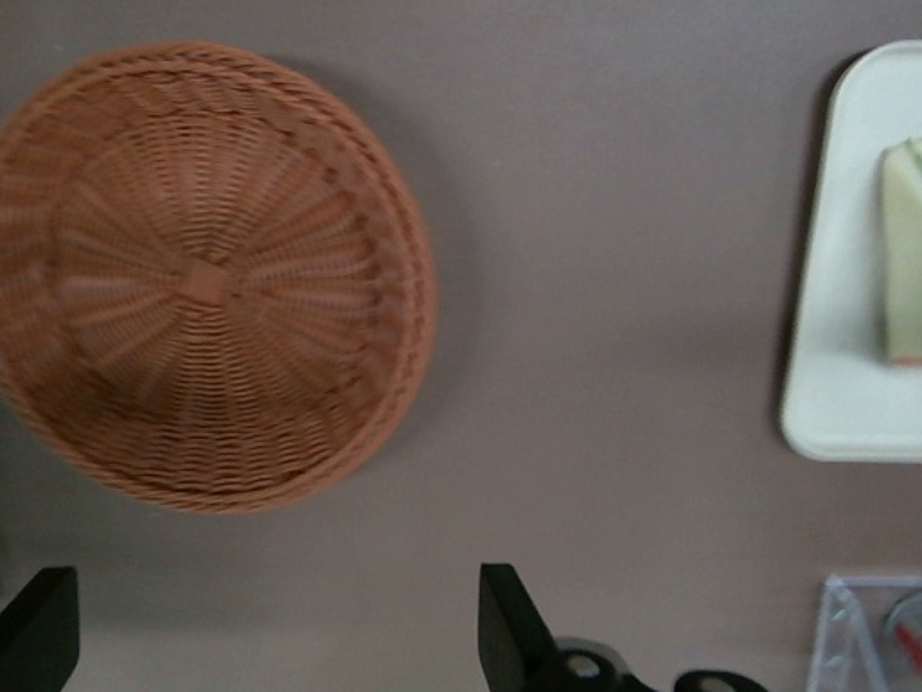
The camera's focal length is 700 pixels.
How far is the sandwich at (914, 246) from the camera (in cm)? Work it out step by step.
Actual size ≈ 14.3 cm
Opposite edges: (914, 139), (914, 363)
Size in the image = 363 - 139 = 224 px
Depth = focal length × actual size / size in the image = 700 × 14.3 / 224 = 44.7 cm
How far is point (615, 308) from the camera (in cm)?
46.1
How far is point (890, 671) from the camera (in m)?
0.518
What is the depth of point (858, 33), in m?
0.408
